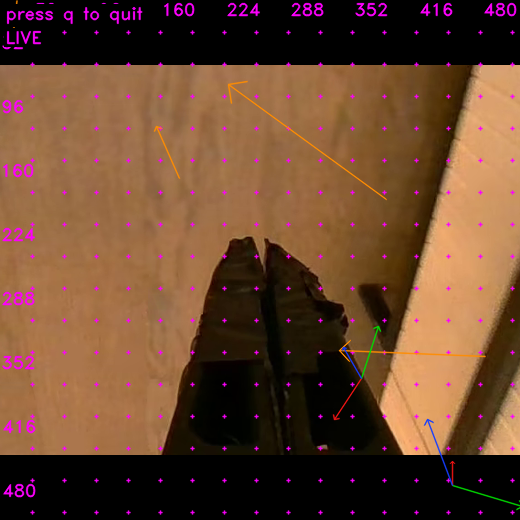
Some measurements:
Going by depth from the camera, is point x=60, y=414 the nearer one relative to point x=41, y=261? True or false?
false
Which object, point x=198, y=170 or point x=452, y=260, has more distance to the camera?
point x=198, y=170
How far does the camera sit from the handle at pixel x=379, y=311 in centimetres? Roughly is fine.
60
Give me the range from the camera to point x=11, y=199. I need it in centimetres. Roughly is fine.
53
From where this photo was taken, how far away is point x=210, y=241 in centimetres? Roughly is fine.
58
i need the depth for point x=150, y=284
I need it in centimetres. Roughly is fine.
60
